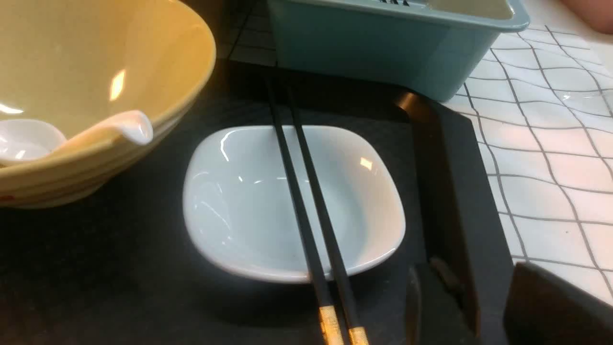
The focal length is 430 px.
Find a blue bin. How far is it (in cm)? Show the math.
Pixel: (414, 46)
Opposite edges: (277, 50), (487, 50)
Size in the image = 487 - 277 = 210 px
Actual size ≈ 16.2 cm
Depth = focal length * actual size / size in the image = 430 * 16.2 / 210 = 33.2 cm
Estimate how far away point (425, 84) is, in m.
0.358
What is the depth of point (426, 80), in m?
0.354
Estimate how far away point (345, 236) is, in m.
0.243
